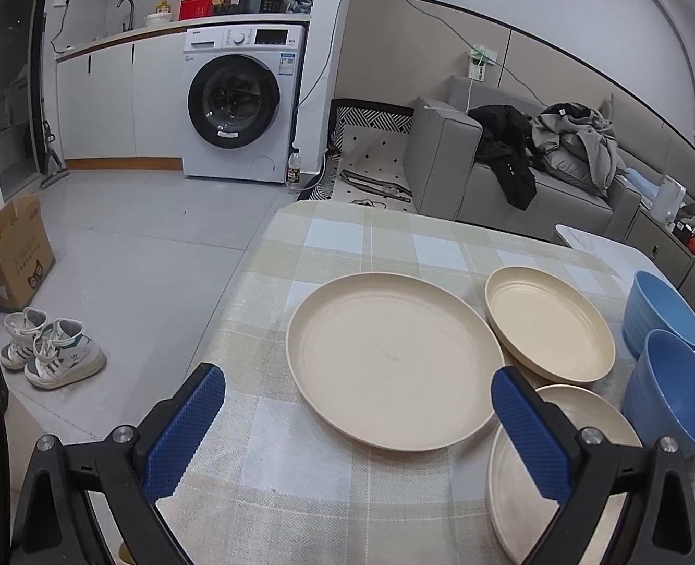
The depth of the spot at (224, 35) is 51.5 in.
The spot at (551, 465) lies at roughly 2.5 in from the camera.
The distance between the lens and the spot at (327, 407) is 11.2 in.
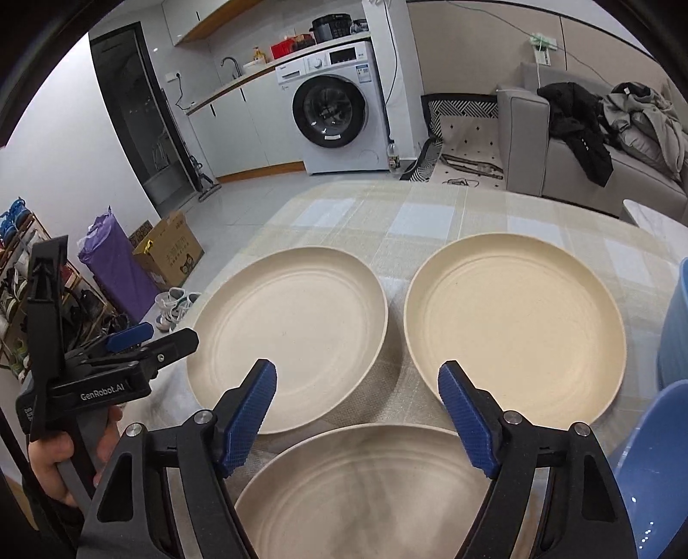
The depth of the spot at (368, 162) is 64.8 in.
The spot at (474, 211) lies at roughly 12.6 in from the camera.
The distance between the lens and the spot at (373, 408) is 7.1 in.
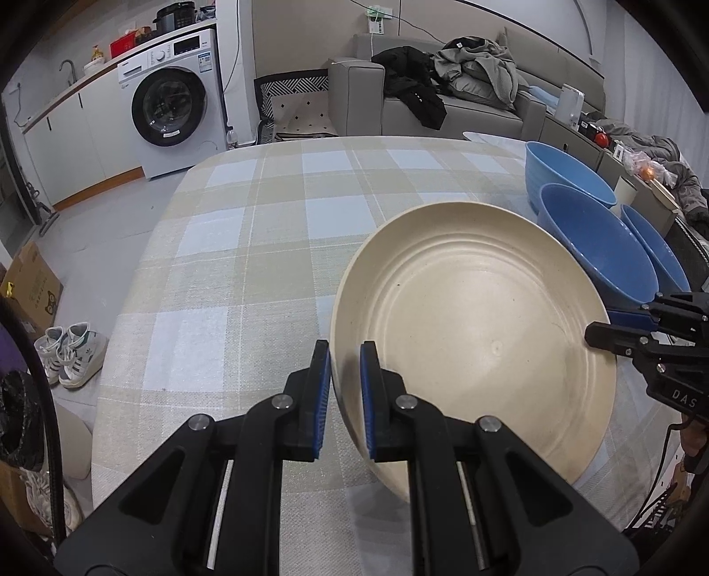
The depth of the spot at (426, 76) is 58.7 in.
The spot at (497, 258) lies at roughly 8.3 in from the camera.
The distance between the lens and the spot at (279, 254) is 12.2 in.
